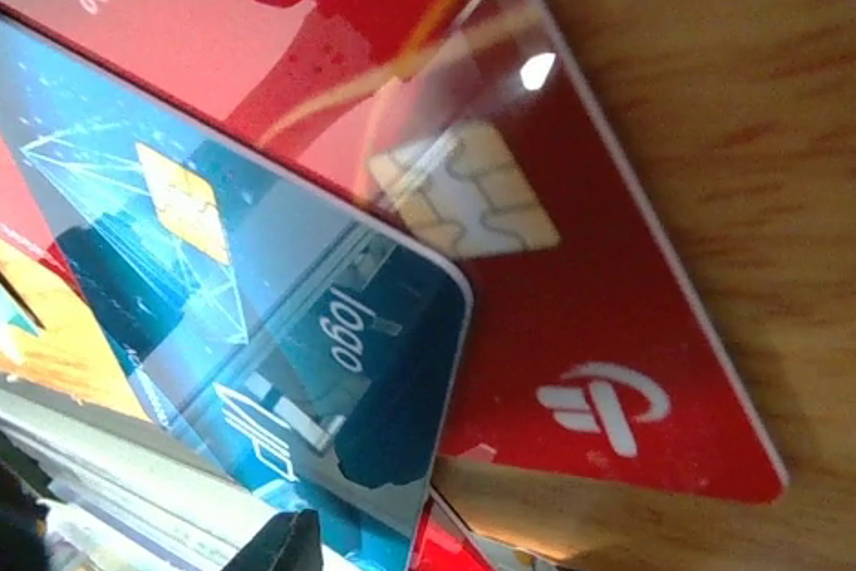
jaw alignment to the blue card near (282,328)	left: 1.4cm, up: 3.7cm
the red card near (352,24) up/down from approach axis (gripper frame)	up: 6.7cm
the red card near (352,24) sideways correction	left: 0.4cm
